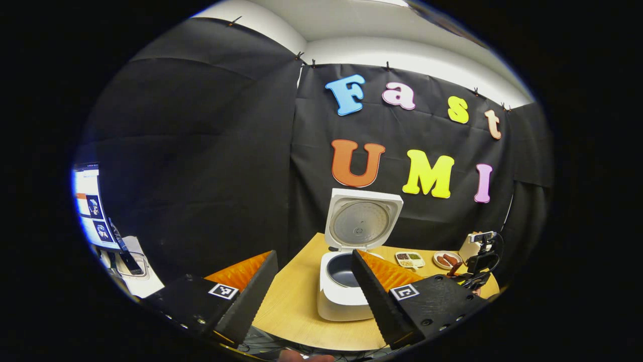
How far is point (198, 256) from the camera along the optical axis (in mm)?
481

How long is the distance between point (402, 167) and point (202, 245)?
1.127 m

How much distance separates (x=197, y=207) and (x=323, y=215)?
2.281ft

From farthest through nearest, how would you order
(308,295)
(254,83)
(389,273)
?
(254,83) → (308,295) → (389,273)

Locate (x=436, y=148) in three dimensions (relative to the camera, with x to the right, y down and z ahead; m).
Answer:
(0.710, -0.241, 0.773)

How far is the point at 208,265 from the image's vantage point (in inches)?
20.30

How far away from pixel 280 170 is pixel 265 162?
122mm

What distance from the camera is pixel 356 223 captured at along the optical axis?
0.481 metres

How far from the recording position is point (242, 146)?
659mm

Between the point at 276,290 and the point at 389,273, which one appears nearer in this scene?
the point at 389,273

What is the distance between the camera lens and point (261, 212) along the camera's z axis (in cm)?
80.8

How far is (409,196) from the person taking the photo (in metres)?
0.828

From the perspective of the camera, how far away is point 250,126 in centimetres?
67.6

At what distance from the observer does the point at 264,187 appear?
81.1 cm

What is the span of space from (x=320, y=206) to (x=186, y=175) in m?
0.745

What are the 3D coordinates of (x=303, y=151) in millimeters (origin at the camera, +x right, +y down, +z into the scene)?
(-106, -215, 954)

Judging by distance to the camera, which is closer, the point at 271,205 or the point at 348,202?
the point at 348,202

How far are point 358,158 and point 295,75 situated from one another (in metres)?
0.776

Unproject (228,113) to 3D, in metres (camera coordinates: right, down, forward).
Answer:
(-0.400, -0.339, 0.551)

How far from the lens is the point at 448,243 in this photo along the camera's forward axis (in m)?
0.739

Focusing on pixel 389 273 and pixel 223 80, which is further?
pixel 223 80

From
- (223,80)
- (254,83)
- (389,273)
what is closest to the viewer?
(389,273)

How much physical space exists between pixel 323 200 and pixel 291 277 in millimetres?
563
